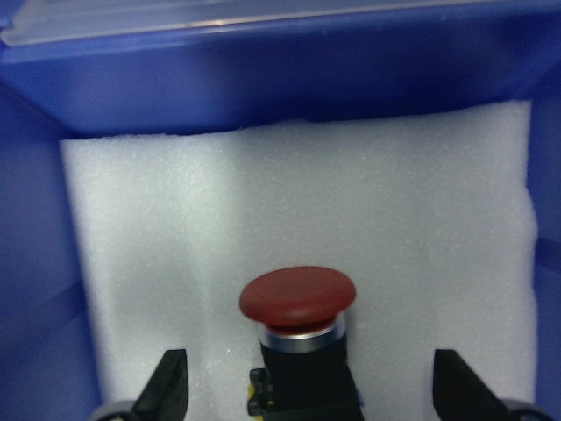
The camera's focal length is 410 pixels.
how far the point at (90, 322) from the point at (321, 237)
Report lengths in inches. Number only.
3.7
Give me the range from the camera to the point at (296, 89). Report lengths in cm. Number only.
13.5
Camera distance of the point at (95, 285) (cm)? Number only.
15.3
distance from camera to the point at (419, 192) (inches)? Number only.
6.0
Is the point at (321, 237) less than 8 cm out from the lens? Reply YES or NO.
NO
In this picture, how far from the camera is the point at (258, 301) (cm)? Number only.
12.9
